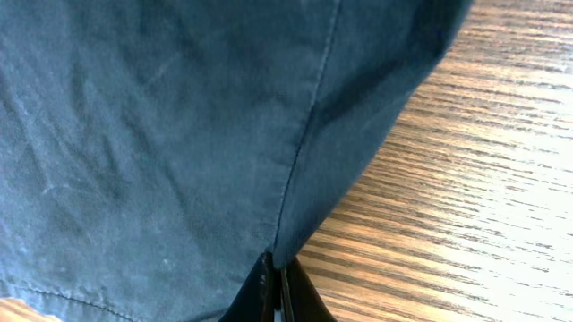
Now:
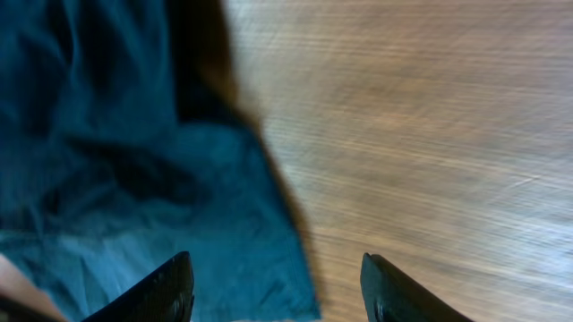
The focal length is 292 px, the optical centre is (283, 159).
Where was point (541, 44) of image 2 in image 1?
out of view
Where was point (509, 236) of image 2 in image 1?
out of view
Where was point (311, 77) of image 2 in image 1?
out of view
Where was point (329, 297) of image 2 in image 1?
out of view
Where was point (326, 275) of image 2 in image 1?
out of view
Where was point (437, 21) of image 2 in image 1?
out of view
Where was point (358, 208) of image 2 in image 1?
out of view
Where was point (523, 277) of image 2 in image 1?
out of view
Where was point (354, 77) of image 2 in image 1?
out of view
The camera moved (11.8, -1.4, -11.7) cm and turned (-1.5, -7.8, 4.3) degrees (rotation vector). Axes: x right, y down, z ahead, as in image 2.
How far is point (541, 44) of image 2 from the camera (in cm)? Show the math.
In image 1: out of view, so can't triangulate
Depth by eye ≈ 9.3 cm
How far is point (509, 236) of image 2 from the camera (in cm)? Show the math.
In image 1: out of view, so can't triangulate
Depth by eye ≈ 12.1 cm
